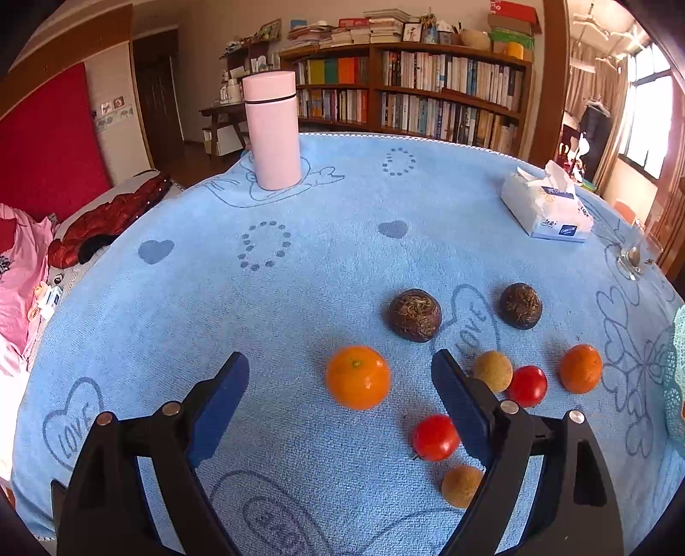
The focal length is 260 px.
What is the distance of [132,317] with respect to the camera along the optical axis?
0.494 ft

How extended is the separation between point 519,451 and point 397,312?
12.9 centimetres

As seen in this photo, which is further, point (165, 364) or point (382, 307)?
point (382, 307)

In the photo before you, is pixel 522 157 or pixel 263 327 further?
pixel 522 157

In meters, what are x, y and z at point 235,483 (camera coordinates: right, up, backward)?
(-0.059, -0.114, -0.108)

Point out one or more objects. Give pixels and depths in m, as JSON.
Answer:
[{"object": "tissue pack", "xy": [548, 210], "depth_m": 0.232}, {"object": "pink flask", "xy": [272, 131], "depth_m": 0.273}, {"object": "orange", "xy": [358, 377], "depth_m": 0.125}]

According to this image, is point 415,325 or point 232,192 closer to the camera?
point 415,325

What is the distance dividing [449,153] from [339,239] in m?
0.270

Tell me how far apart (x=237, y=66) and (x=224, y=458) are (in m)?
2.960

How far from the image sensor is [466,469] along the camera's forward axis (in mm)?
102

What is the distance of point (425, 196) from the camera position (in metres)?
0.305

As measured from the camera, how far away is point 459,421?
0.079 metres

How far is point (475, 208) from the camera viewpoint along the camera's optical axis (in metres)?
0.290

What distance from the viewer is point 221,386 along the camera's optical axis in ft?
0.271

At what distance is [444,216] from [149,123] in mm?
4155

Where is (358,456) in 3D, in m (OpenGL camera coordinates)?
(0.011, -0.098, -0.124)

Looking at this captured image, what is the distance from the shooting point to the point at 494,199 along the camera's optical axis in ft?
1.014

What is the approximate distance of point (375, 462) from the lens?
0.398 ft
